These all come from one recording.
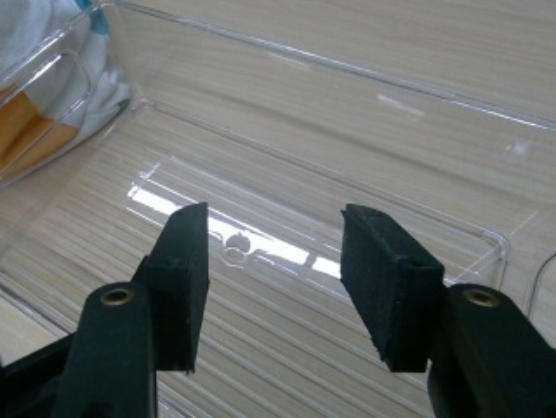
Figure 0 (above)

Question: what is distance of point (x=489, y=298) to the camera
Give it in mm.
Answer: 72 millimeters, roughly.

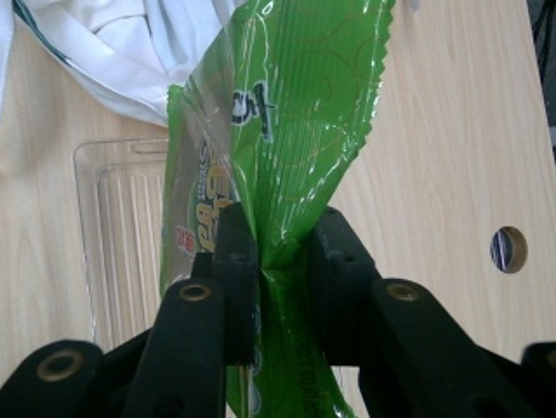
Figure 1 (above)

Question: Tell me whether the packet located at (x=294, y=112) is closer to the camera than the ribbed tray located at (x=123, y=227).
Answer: Yes.

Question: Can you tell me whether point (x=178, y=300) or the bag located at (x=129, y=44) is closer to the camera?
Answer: That's point (x=178, y=300).

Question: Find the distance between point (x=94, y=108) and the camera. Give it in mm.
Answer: Its depth is about 288 millimeters.

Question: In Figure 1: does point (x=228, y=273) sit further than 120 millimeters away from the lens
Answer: No.

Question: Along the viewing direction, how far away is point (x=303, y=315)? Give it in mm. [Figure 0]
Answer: Its depth is about 190 millimeters.

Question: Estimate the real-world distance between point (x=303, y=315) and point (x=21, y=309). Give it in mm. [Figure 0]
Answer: I'd say 150 millimeters.

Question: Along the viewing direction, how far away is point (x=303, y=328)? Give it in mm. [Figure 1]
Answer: That's 82 millimeters.

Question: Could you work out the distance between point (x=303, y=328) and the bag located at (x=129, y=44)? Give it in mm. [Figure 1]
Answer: It comes to 284 millimeters.

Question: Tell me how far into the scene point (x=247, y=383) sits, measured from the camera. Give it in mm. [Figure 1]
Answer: Looks like 87 millimeters.

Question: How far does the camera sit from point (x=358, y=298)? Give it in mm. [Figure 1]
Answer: Estimated at 75 millimeters.

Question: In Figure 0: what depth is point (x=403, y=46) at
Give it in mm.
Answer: I'd say 303 millimeters.

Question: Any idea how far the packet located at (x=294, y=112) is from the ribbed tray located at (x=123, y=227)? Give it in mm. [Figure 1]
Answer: Around 245 millimeters, point to point.

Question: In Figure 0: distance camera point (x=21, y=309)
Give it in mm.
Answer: Roughly 190 millimeters.

